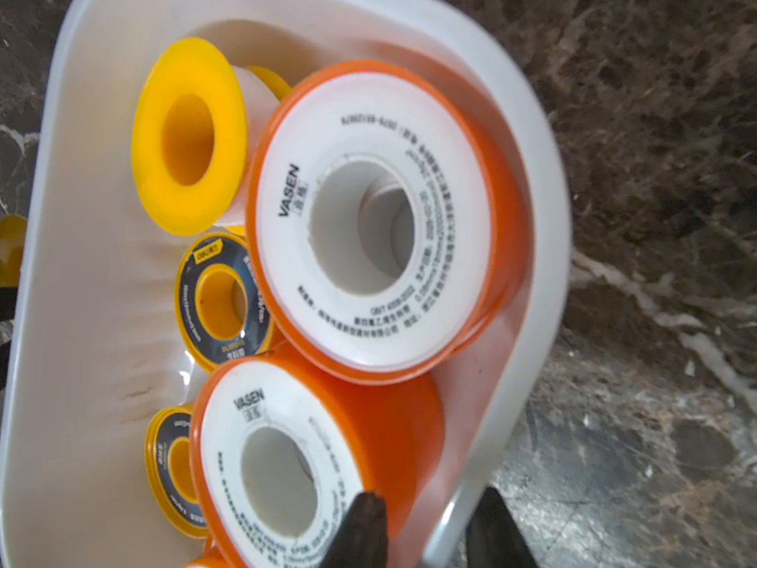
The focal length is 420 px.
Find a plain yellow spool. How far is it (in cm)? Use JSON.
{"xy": [191, 113], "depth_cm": 13.6}
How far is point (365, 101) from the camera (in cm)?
9.7
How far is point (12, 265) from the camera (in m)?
0.196
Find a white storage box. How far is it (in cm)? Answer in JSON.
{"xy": [82, 551], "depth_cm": 18.4}
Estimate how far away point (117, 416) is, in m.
0.197
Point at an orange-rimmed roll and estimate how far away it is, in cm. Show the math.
Pixel: (362, 287)
Edge pixels: (267, 127), (485, 327)
Apparent size = sqrt((485 - 267)^2 + (327 - 127)^2) = 296 px
Actual size: about 7.2 cm
Distance = focal length * actual size / apparent size = 420 * 7.2 / 296 = 10.2 cm
